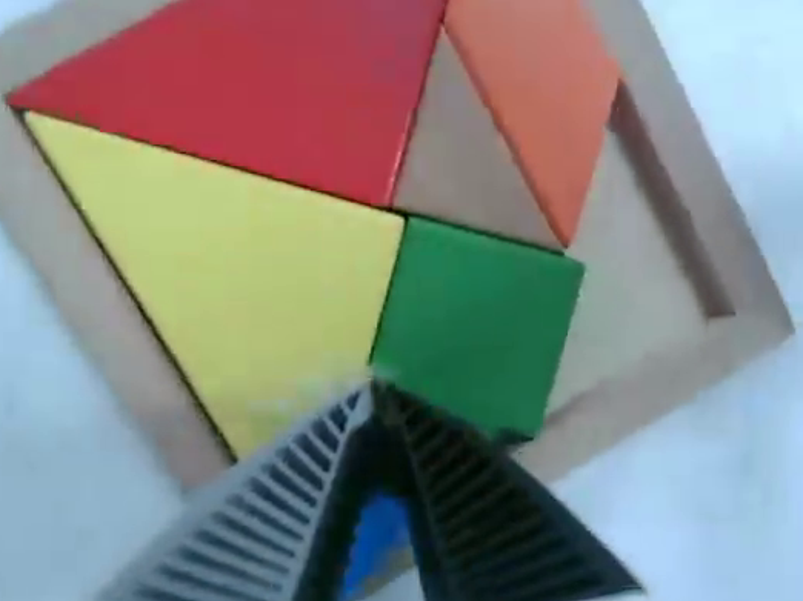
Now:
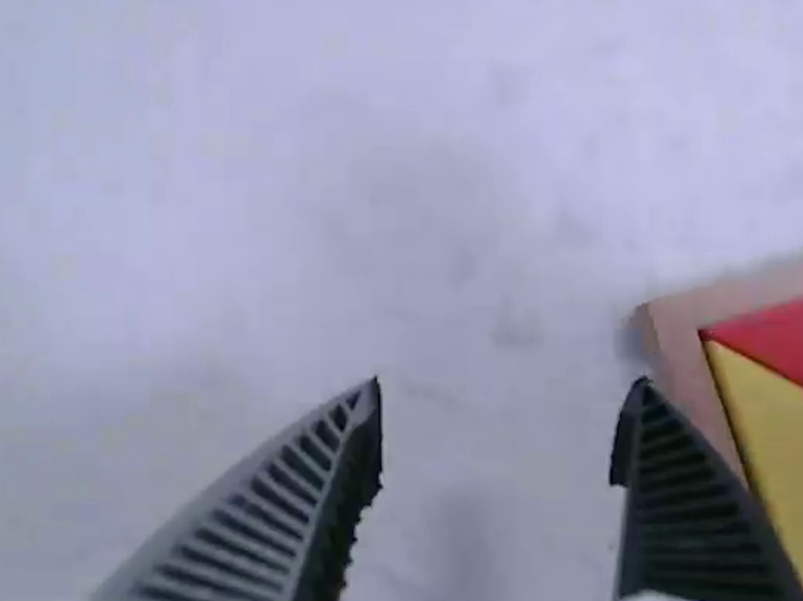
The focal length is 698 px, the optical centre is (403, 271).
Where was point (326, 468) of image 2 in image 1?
on the gripper
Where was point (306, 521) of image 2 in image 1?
on the gripper
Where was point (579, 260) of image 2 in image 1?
out of view
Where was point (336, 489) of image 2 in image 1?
on the gripper
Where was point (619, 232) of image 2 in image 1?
out of view
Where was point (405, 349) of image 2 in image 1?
out of view
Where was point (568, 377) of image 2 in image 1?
out of view
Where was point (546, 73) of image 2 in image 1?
out of view
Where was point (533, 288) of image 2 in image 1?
out of view
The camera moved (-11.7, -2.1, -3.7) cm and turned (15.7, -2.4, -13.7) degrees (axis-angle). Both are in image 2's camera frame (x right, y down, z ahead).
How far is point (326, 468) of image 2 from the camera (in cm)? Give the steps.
In image 1: it moves with the camera, so can't triangulate
Estimated depth ≈ 10.9 cm
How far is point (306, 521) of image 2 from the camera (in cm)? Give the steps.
In image 1: it moves with the camera, so can't triangulate
Estimated depth ≈ 9.7 cm
